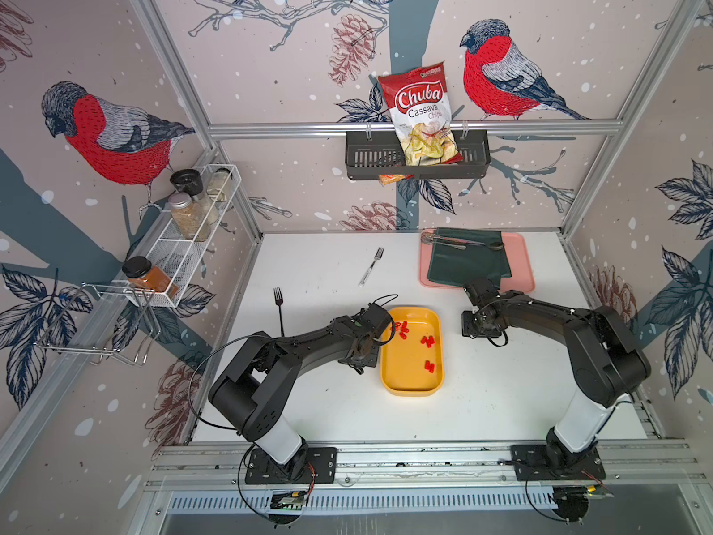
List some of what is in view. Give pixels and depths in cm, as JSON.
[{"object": "yellow plastic storage box", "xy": [413, 363], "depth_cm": 89.7}, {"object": "white wire spice rack", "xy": [186, 232], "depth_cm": 75.0}, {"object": "silver fork", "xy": [381, 251], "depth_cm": 116.2}, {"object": "dark green cloth napkin", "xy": [449, 264], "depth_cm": 112.8}]
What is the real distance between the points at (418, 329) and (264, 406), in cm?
57.8
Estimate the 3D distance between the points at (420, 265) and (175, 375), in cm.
75.9
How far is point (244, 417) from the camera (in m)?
0.443
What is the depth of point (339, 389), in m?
0.863
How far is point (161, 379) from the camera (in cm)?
78.5
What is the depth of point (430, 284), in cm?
107.1
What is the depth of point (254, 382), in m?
0.484
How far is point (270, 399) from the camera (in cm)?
45.0
